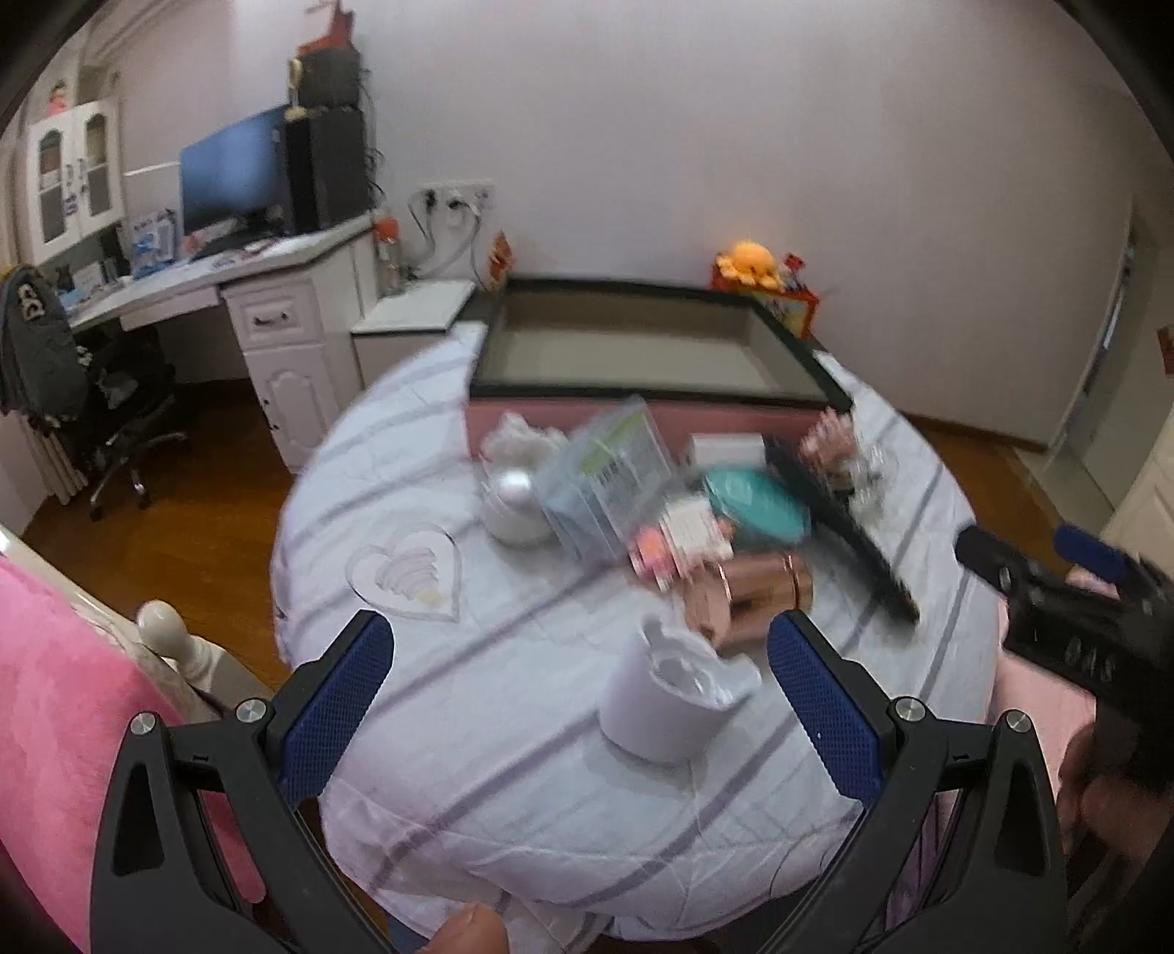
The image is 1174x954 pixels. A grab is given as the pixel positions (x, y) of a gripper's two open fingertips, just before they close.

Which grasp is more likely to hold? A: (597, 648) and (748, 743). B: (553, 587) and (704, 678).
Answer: A

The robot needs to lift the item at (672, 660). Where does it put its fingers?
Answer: [[599, 649], [748, 740]]

